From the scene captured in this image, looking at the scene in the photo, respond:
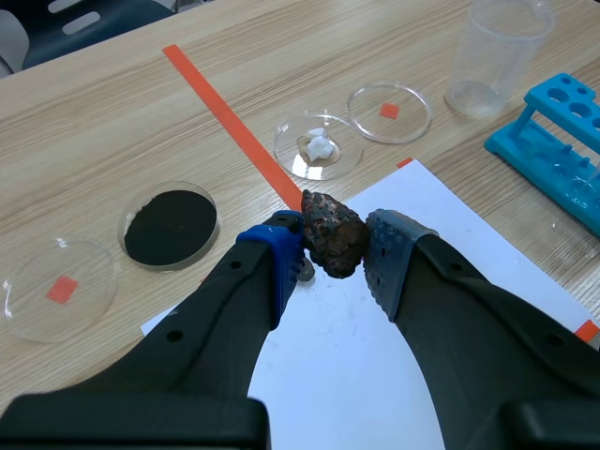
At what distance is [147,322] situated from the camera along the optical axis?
0.940 feet

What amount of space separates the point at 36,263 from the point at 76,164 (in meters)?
0.111

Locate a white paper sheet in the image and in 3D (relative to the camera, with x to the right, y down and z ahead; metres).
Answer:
(375,375), at (0.052, 0.105, 0.267)

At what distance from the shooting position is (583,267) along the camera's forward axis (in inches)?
12.22

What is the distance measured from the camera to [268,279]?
0.112 m

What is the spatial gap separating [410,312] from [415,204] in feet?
0.809

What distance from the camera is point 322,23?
19.43 inches

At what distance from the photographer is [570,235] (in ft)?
1.071

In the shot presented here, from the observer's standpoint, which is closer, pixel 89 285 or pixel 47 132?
pixel 89 285

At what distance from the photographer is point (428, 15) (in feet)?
1.659

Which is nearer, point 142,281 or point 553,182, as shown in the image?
point 142,281

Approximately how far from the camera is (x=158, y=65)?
0.450 metres

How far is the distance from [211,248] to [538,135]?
342 millimetres

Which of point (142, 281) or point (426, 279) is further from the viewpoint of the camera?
point (142, 281)

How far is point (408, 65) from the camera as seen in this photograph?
449 millimetres

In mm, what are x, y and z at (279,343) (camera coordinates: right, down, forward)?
(-18, 85, 279)

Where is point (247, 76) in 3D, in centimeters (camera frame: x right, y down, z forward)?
(-6.7, -18.5, 43.8)

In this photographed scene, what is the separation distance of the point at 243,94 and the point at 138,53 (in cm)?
16.0
